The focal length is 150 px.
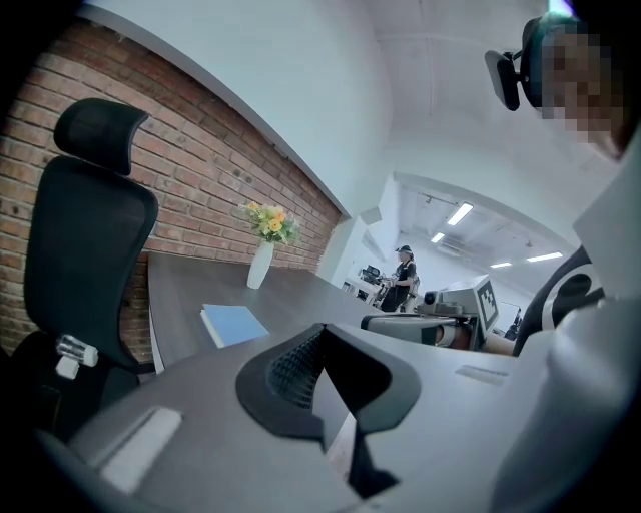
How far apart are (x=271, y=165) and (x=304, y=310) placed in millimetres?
756

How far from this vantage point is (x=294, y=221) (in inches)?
23.62

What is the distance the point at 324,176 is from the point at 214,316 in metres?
0.93

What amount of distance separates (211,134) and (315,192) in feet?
2.58

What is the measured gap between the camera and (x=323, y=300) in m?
0.84

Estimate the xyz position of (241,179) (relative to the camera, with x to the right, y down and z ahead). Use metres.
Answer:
(-0.387, -0.363, 0.638)

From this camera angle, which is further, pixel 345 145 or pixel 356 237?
pixel 356 237

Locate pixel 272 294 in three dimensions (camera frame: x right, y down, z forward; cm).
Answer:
(-21.7, 17.2, 64.0)

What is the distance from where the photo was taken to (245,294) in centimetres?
53.4

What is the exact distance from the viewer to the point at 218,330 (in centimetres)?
29.0

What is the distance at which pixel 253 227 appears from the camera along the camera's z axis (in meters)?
0.54

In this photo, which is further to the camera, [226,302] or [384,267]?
[384,267]

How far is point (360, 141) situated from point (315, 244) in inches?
38.81

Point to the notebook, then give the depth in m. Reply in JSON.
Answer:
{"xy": [234, 324], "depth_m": 0.332}

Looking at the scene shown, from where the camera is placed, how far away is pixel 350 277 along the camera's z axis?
2178 mm

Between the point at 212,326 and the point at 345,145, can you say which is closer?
the point at 212,326

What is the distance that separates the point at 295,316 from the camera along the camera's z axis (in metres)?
0.55

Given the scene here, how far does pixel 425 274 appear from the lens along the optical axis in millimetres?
4756
